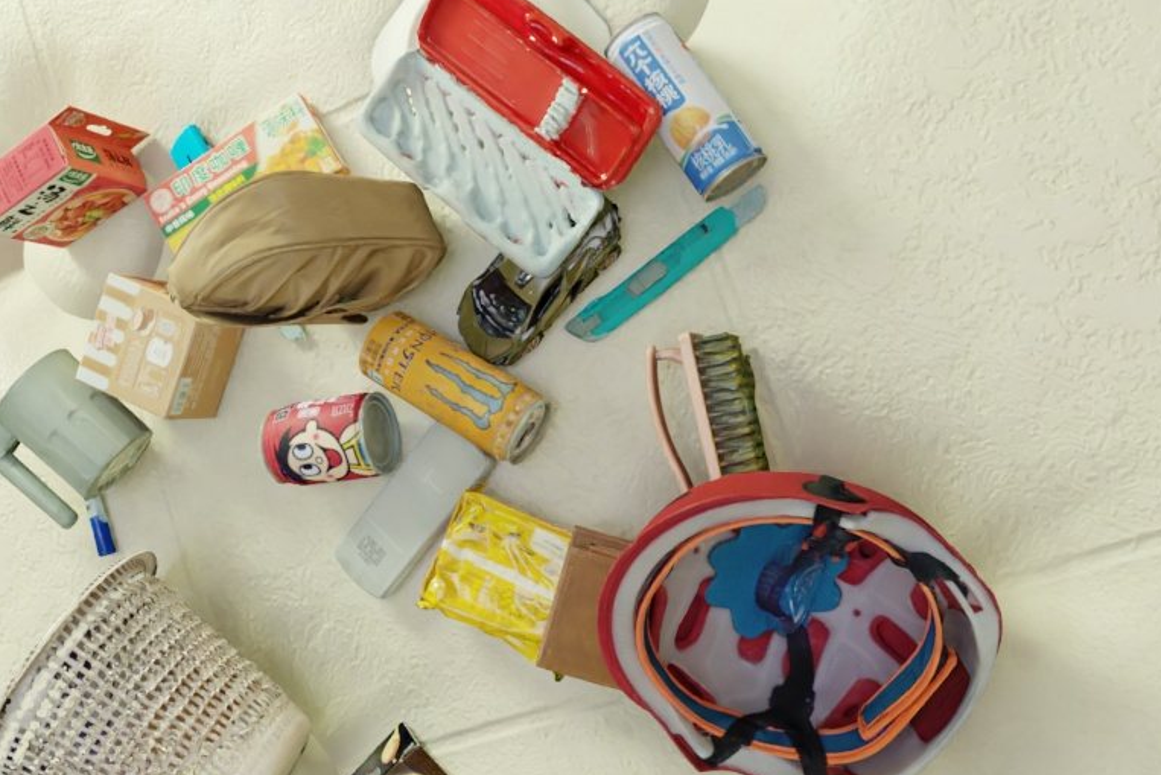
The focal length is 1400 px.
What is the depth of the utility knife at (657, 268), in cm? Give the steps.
Opposite edges: (574, 336), (765, 193)
Real size across the view ≈ 17.4 cm
Size in pixels = √((765 − 574)² + (336 − 193)²) = 239 px
Distance from the camera = focal length × real size ÷ size in pixels = 1400 × 17.4 ÷ 239 = 101.9 cm
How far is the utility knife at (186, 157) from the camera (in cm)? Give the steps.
Opposite edges: (181, 131), (287, 339)
Real size across the view ≈ 19.3 cm
Size in pixels = √((287 − 181)² + (339 − 131)²) = 233 px
Distance from the camera = focal length × real size ÷ size in pixels = 1400 × 19.3 ÷ 233 = 116.0 cm
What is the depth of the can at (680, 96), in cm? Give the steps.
Opposite edges: (627, 26), (741, 186)
Real size across the view ≈ 13.9 cm
Size in pixels = √((741 − 627)² + (186 − 26)²) = 196 px
Distance from the camera = focal length × real size ÷ size in pixels = 1400 × 13.9 ÷ 196 = 99.3 cm
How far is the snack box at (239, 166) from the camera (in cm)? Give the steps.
Opposite edges: (160, 230), (326, 131)
Real size across the view ≈ 15.6 cm
Size in pixels = √((326 − 160)² + (230 − 131)²) = 193 px
Distance from the camera = focal length × real size ÷ size in pixels = 1400 × 15.6 ÷ 193 = 113.2 cm
